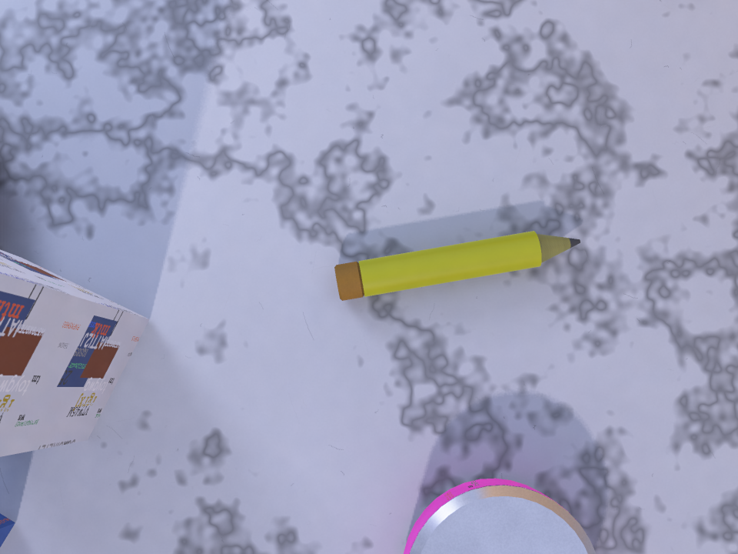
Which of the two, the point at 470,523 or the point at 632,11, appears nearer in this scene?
the point at 470,523

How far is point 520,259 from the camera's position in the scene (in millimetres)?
377

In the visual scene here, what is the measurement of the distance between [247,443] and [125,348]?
0.073 metres

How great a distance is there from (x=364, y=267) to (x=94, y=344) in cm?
12.4

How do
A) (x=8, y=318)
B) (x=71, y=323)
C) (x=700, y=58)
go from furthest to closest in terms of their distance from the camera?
1. (x=700, y=58)
2. (x=71, y=323)
3. (x=8, y=318)

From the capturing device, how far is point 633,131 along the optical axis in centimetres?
40.2

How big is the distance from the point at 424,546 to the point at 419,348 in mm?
93

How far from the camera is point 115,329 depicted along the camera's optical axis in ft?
1.144

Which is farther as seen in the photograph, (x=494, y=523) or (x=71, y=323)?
(x=494, y=523)

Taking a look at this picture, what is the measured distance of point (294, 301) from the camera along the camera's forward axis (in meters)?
0.391

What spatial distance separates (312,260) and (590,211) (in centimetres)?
13.9

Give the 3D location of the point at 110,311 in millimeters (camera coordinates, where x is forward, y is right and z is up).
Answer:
(332, -107, -14)

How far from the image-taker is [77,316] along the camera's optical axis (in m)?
0.301

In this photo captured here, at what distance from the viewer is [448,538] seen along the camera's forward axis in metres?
0.342

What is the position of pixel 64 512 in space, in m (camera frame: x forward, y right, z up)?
(0.377, -0.143, -0.111)

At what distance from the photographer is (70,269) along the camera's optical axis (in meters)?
0.393

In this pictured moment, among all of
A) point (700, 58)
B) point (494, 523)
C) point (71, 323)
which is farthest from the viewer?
point (700, 58)

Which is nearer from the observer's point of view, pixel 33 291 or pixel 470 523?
pixel 33 291

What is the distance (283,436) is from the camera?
1.253 feet

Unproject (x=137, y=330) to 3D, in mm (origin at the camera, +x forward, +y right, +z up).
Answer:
(379, -109, -25)

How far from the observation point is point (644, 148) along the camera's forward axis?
1.316 ft

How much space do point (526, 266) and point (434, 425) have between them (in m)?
0.087

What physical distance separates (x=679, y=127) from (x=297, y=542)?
276 millimetres
